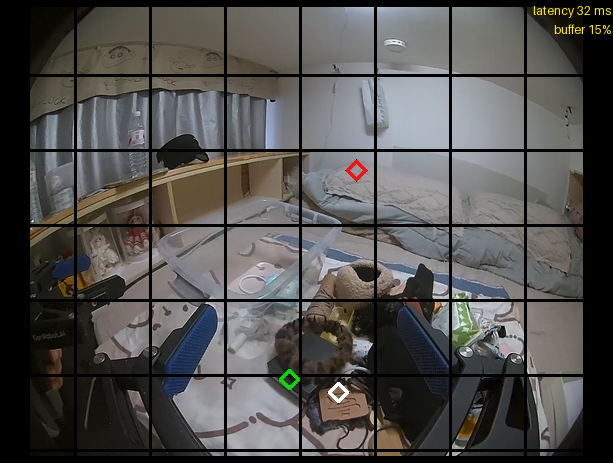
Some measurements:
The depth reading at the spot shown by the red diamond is 1014 mm.
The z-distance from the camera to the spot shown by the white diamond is 285 mm.
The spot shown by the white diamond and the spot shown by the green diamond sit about 84 mm from each other.
